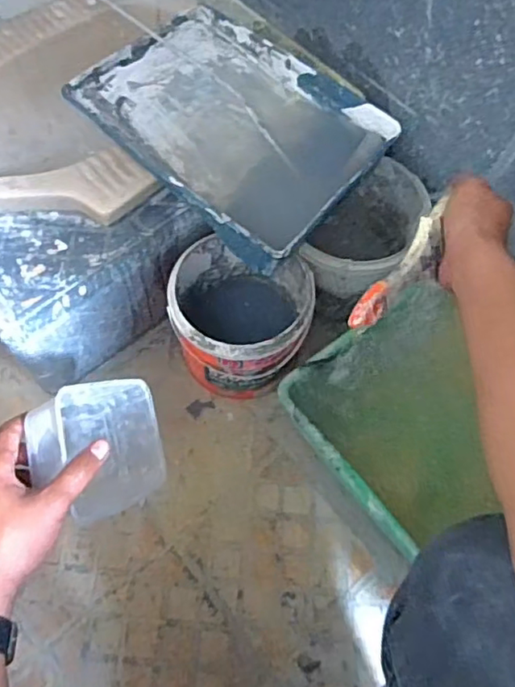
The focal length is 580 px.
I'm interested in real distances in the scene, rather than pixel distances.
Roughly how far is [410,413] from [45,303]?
48.7 centimetres

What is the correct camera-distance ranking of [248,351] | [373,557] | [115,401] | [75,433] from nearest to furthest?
[75,433] → [115,401] → [248,351] → [373,557]

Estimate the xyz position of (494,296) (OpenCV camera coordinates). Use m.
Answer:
(0.186, -0.038, 0.464)

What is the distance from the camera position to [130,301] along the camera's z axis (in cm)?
81.1

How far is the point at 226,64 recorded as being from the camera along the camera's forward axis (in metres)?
0.81

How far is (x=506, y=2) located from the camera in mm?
626

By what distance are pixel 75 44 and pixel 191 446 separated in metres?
0.64

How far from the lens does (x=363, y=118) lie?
0.78m

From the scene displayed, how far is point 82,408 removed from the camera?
0.60 meters

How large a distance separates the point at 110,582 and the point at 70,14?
823 mm

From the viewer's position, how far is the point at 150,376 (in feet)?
2.90

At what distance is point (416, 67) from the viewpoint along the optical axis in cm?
76.9

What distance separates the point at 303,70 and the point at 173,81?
18.0 centimetres

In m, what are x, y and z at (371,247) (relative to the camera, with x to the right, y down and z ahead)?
(0.183, -0.156, 0.943)

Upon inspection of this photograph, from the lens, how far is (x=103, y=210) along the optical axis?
0.73m

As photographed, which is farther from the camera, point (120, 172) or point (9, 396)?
point (9, 396)

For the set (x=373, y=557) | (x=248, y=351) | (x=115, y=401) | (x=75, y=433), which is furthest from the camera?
(x=373, y=557)

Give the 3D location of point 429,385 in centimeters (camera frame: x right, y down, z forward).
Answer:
(22.7, 5.4, 78.5)

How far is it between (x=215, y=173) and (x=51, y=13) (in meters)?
0.40

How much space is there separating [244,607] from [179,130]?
62.4 cm

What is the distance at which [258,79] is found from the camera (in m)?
0.82

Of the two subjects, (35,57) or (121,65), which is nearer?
(121,65)
